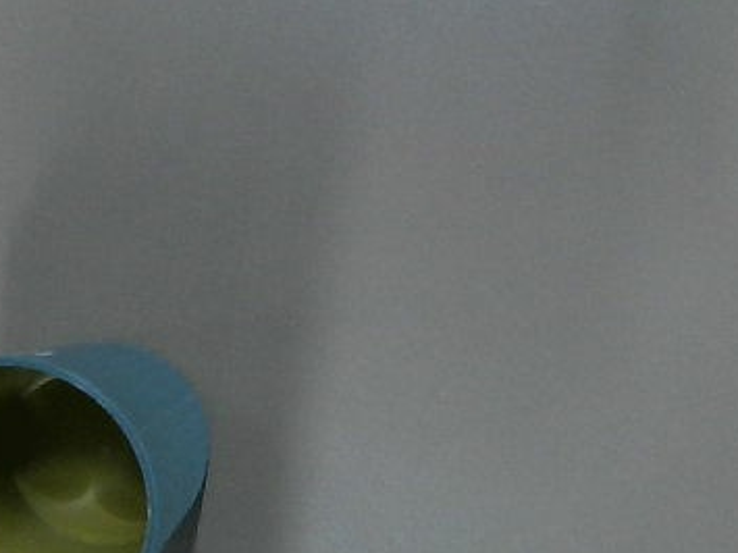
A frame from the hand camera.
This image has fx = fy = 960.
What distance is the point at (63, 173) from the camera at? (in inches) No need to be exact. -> 14 inches.
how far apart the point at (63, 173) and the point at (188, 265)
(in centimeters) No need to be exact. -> 6 centimeters.
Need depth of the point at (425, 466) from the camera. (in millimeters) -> 346 millimeters.
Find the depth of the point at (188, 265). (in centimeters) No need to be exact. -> 35 centimeters.
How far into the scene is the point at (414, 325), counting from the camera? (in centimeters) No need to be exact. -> 35 centimeters.
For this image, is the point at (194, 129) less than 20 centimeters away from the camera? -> No.
